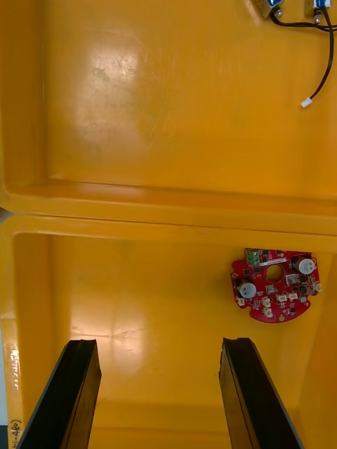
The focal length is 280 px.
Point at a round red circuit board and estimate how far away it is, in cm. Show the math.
Position in the image: (276, 284)
Edge pixels: (232, 284), (320, 289)
Apparent size = √((320 - 232)² + (289 - 284)²) = 88 px
True size ≈ 9.1 cm
Depth = focal length × true size / apparent size = 280 × 9.1 / 88 = 29.0 cm
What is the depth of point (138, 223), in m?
0.217
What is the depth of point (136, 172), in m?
0.271
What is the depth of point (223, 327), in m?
0.311
